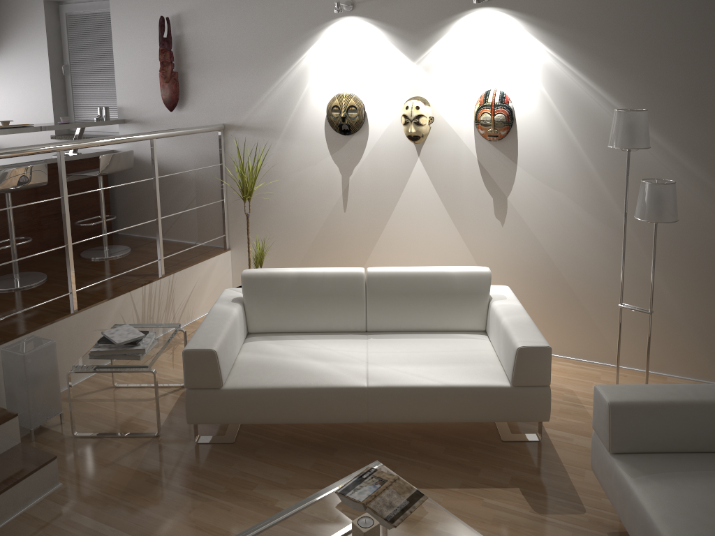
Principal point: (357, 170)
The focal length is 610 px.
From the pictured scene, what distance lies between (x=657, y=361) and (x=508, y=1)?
7.99ft

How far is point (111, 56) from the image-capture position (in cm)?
562

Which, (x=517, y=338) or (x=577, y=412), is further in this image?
(x=577, y=412)

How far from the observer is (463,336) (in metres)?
3.45

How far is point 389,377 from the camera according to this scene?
9.85ft

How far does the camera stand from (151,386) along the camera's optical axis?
3.73 m

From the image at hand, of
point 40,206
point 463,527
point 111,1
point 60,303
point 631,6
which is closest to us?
point 463,527

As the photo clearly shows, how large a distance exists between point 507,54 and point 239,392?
8.43ft

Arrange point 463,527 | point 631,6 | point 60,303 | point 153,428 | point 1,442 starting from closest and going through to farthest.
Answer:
point 463,527 < point 1,442 < point 153,428 < point 631,6 < point 60,303

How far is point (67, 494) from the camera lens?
109 inches

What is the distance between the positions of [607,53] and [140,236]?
417 centimetres

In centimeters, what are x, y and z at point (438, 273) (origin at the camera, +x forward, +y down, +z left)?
(355, 60, -47)

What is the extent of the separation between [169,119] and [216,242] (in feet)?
3.70

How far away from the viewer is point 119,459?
9.92 feet

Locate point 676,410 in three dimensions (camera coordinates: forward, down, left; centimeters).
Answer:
(238, 93, -124)

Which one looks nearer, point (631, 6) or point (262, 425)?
point (262, 425)

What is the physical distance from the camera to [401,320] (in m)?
3.52

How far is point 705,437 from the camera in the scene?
2.37 m

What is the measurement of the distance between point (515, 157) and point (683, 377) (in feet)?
5.49

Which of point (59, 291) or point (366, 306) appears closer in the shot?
point (366, 306)

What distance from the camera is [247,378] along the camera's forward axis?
9.91ft

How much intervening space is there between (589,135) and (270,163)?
2.38m

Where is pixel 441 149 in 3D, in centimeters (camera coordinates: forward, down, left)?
(421, -14, -58)
